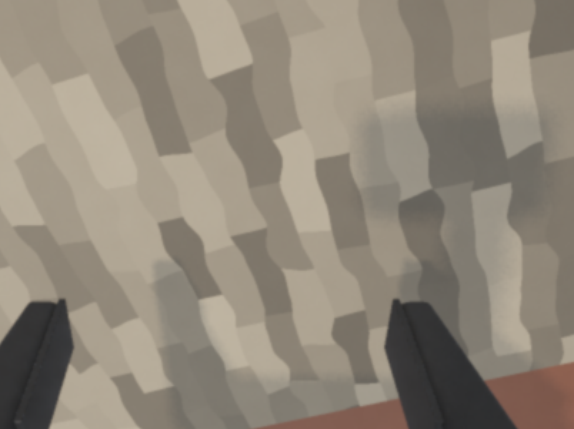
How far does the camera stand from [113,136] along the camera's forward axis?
0.584ft

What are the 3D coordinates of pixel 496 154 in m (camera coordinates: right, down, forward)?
(0.064, -0.019, 0.191)

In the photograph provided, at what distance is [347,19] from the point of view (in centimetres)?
16.5

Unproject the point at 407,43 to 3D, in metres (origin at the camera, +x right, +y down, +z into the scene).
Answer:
(0.033, -0.048, 0.170)

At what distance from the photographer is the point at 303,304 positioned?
21.9 centimetres

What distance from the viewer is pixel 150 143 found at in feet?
0.591

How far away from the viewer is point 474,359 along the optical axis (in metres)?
0.239

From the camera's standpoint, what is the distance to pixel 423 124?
18.4 cm

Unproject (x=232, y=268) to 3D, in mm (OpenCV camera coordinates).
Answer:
(-19, 19, 208)

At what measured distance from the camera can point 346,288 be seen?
21.6 centimetres

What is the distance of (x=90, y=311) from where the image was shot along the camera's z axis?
214mm

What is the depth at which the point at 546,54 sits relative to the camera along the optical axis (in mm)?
175
